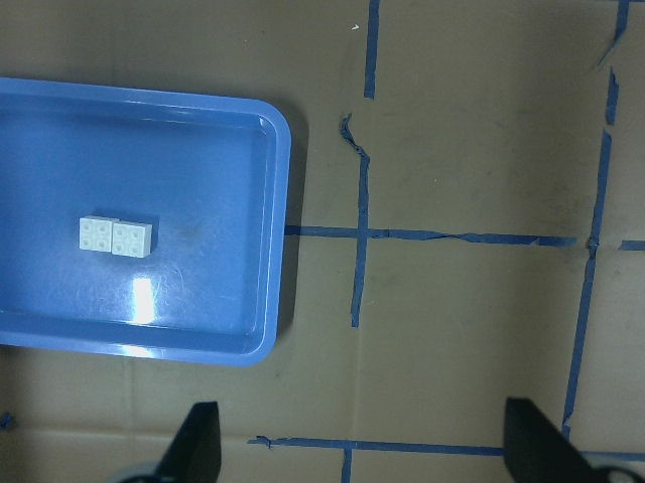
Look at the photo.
How wide should I open the fingers to get around the block near (131, 236) (cm)? A rough figure will do. Answer in JSON.
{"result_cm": 4}
What is the Euclidean distance between the block near (131, 236) and the blue tray near (191, 165) (cm)? A rough figure will do. Answer in JSON.
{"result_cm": 9}
